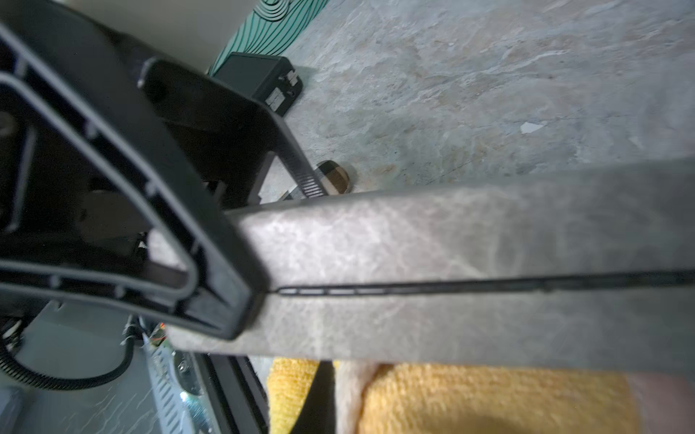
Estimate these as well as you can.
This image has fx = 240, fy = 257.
Q1. How far back from the lens is the spot at (468, 145)?
A1. 29.7 cm

Q2. Between the spot at (120, 348) and the spot at (123, 413), what's the distance?
A2. 8.7 cm

Q3. Distance of the spot at (175, 399) from the lens?
A3. 30.1 cm

Q4. For this image, determine the depth of the spot at (544, 66).
A4. 30.3 cm

Q5. is the camera less than 60 cm away from the spot at (542, 113)
Reply YES or NO.
A5. YES

